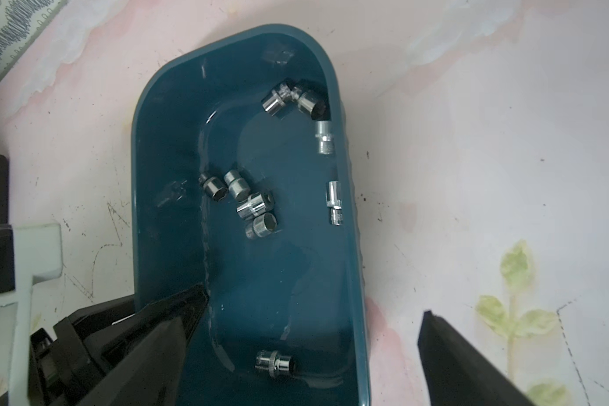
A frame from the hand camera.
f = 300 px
in-plane offset from the gripper's centerline to the lone socket at (275,361) ... 1.8 cm left, 13.6 cm down
depth reading for the lone socket at (275,361) ... 22.5 cm
